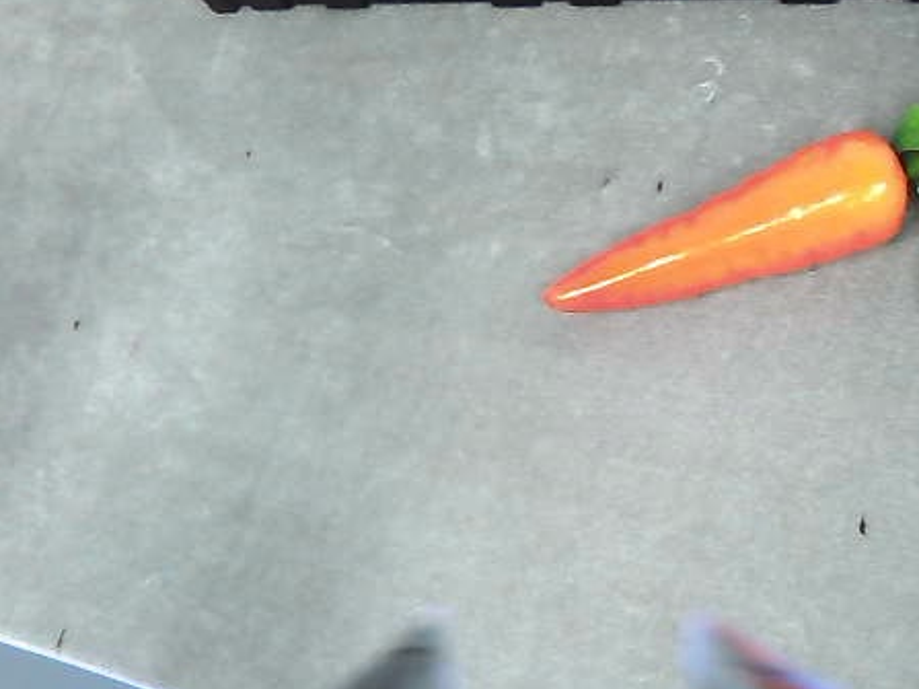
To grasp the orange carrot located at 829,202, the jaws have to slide right.
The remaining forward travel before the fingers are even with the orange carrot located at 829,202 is 22.2 cm.
